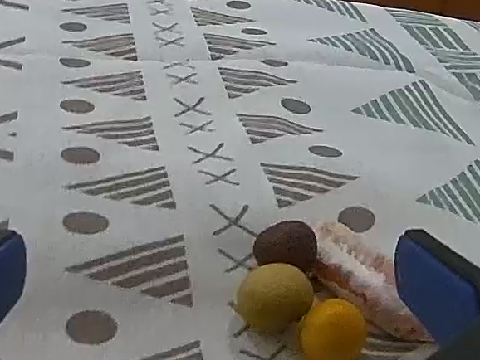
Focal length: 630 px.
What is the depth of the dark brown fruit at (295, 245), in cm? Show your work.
Physical size ≈ 2.6 cm
Opposite edges: (255, 238), (317, 250)
Apparent size = √((317 - 255)² + (250 - 238)²) = 63 px
Depth = focal length × physical size / apparent size = 630 × 2.6 / 63 = 26.0 cm
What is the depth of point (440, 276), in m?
0.11
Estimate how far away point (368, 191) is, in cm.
30.3
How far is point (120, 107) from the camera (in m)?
0.33
